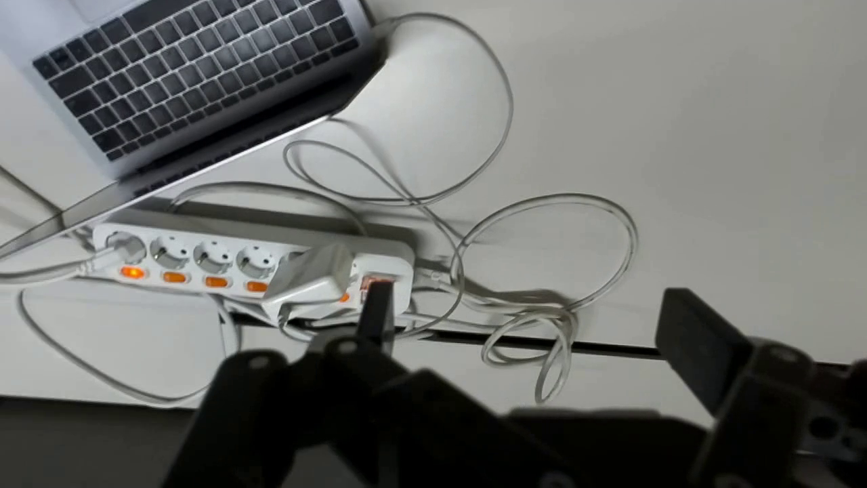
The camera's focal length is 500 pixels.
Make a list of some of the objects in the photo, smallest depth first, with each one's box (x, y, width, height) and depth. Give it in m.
white power adapter: [259, 243, 95, 80]; 0.427 m
silver laptop: [0, 0, 385, 259]; 0.457 m
white cable: [0, 241, 144, 48]; 0.478 m
white cable: [166, 182, 201, 53]; 0.515 m
white power strip: [93, 209, 322, 110]; 0.517 m
white cable: [283, 14, 354, 389]; 0.646 m
white cable: [16, 290, 225, 119]; 0.670 m

